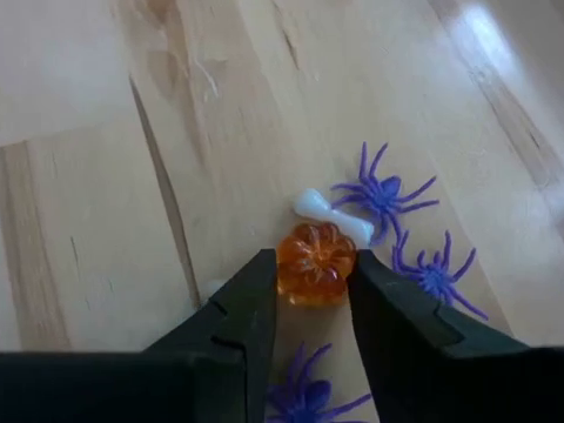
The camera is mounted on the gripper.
Operator: Looking through the gripper camera, what's the vertical distance between the gripper's aim line and the small orange pumpkin trinket at <315, 250>? Reply in plain English.
Robot: The small orange pumpkin trinket at <315, 250> is 0.8 centimeters up.
Operator: Looking through the gripper camera, what's the vertical distance between the gripper's aim line and the purple spider at <375, 194>? Reply in plain English.
Robot: The purple spider at <375, 194> is 1.8 centimeters up.
Operator: How far forward is the purple spider at <375, 194>, measured from the fingertips along where the gripper points? Reply in plain English.
Robot: It's 2.0 centimeters.
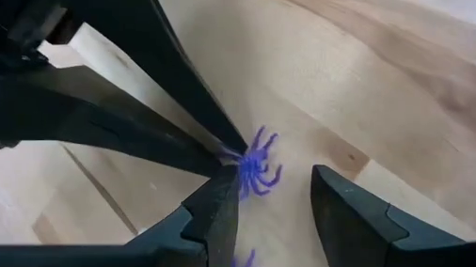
Operator: How far forward is the purple spider at <251, 168>, measured from the fingertips along where the gripper points? Reply in plain English.
Robot: It's 1.1 centimeters.
